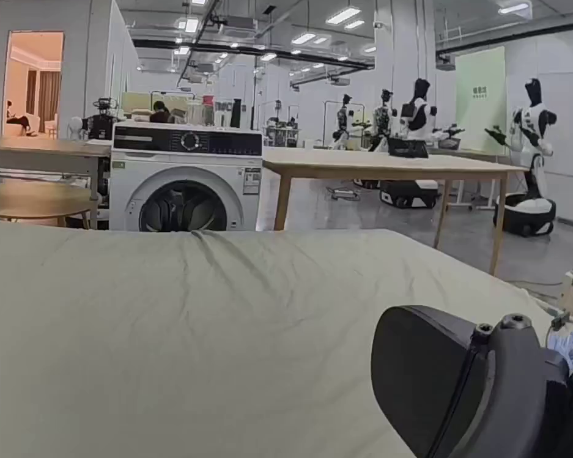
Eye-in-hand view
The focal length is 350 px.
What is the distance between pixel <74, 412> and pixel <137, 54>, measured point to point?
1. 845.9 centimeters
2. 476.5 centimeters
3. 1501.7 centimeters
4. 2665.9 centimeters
1
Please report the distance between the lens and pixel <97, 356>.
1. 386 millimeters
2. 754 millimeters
1
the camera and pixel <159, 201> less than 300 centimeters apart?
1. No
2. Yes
2
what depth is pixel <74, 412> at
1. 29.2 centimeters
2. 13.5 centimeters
1
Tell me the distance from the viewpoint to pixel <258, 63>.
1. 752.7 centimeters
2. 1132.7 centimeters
1
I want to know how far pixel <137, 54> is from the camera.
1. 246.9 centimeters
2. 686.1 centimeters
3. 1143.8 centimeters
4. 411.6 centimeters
2
